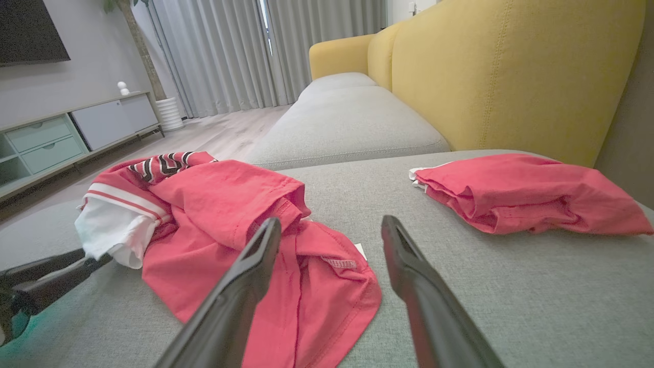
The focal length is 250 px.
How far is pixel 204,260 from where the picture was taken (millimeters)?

around 209 millimeters

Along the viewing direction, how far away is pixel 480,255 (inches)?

around 8.8 inches

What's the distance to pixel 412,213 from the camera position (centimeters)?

around 28.5 centimeters

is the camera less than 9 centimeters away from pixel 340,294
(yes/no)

no

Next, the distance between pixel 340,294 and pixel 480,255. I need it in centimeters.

around 13.3 centimeters

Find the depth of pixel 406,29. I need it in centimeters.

around 111.0 centimeters

